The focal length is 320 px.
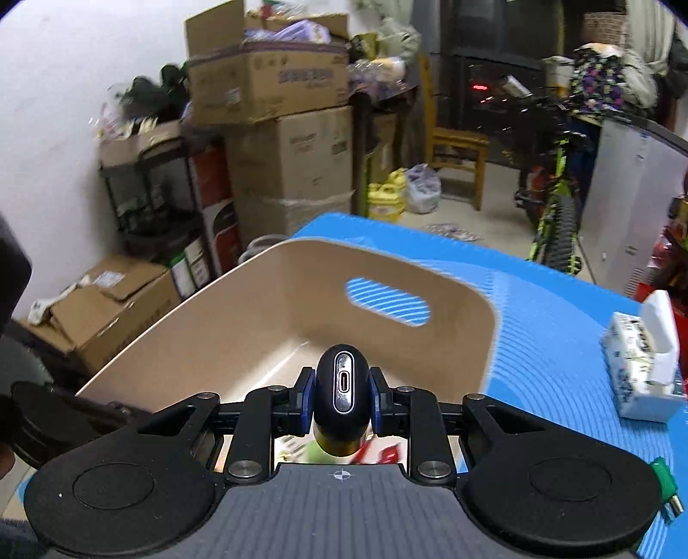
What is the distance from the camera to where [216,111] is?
2.403ft

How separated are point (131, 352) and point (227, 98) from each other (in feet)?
2.560

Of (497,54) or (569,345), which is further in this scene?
(497,54)

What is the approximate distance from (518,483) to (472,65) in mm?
3144

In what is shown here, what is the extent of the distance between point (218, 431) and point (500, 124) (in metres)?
3.169

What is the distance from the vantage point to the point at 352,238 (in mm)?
532

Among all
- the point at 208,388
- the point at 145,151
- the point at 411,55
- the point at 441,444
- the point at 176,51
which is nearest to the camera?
the point at 441,444

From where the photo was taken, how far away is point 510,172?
2.438 meters

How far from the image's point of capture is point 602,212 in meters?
1.159

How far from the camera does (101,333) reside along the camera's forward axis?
68.8 centimetres

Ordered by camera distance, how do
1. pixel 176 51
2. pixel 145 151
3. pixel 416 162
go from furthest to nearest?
pixel 416 162 > pixel 176 51 > pixel 145 151

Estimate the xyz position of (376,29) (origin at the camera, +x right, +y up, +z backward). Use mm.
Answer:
(197, 1530, -1303)

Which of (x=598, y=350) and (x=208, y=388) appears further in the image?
(x=598, y=350)

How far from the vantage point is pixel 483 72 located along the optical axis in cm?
209.0

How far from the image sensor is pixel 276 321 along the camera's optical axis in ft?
1.031

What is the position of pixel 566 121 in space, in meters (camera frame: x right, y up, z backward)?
(0.964, 0.775, -0.960)

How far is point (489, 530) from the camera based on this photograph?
0.129 feet

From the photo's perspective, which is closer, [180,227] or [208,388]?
[208,388]

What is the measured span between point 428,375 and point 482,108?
2.966 metres

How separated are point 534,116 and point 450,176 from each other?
4.095 ft

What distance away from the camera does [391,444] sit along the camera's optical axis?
24.9cm

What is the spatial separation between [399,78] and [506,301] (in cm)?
146.3

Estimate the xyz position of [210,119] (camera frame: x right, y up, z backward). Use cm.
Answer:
(-37.6, 52.7, -76.0)
